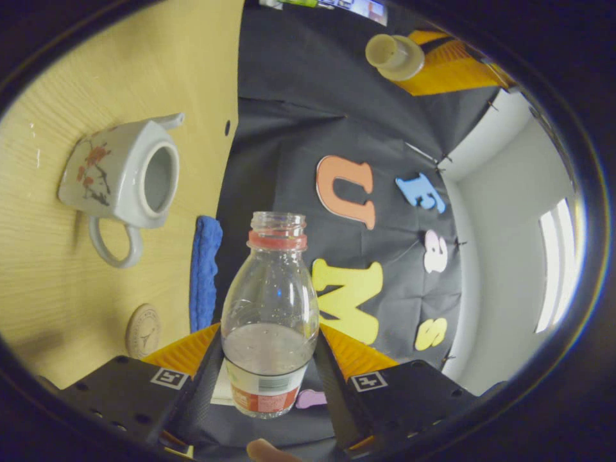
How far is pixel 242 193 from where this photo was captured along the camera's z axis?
27.93 inches

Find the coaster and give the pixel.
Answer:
(143, 331)

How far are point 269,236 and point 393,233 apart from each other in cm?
91.2

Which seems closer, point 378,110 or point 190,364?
point 190,364

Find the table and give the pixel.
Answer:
(27,283)

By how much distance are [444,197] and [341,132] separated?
928mm

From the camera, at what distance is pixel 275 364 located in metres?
0.095

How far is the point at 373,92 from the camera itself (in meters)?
0.791

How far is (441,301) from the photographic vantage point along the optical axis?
0.928m

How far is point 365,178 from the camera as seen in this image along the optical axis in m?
0.955

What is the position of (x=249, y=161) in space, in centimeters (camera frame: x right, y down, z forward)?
(-22.3, -32.0, 75.9)

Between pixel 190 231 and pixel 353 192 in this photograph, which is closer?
pixel 190 231

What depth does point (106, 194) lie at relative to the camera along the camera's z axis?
2.30 inches

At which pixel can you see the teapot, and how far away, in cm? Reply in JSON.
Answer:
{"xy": [120, 177], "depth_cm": 6.1}

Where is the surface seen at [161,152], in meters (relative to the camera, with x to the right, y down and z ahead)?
(-0.089, -0.058, 0.096)

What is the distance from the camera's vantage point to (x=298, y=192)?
785 mm

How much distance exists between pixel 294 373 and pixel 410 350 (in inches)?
40.12

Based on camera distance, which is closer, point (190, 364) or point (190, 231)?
point (190, 364)

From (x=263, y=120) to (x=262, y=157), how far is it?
0.863 ft

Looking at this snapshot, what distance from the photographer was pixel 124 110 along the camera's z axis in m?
0.103
